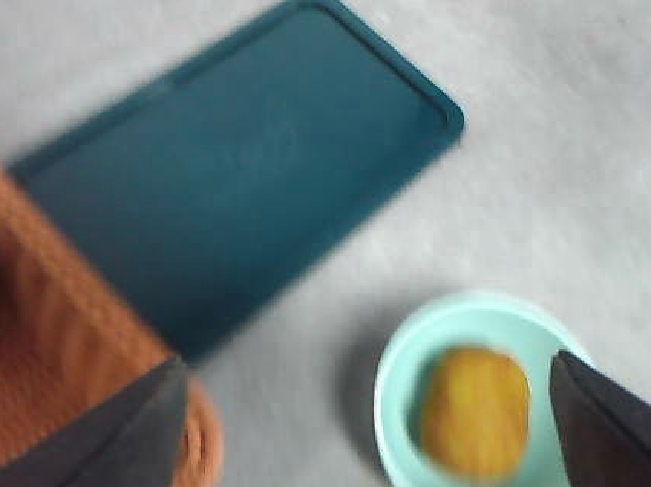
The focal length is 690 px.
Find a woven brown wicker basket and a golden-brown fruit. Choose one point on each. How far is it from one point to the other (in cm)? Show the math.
Woven brown wicker basket: pixel (51, 343), depth ~ 34.4 cm
Golden-brown fruit: pixel (477, 405), depth ~ 34.7 cm
Difference in the image plane ~ 21.2 cm
Depth difference = 34.7 - 34.4 = 0.3 cm
Total distance = sqrt(difference in the image plane**2 + depth difference**2) = sqrt(21.2**2 + 0.3**2) = 21.2 cm
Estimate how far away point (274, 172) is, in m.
0.431
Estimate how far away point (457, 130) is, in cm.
46.9
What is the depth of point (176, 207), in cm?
40.8
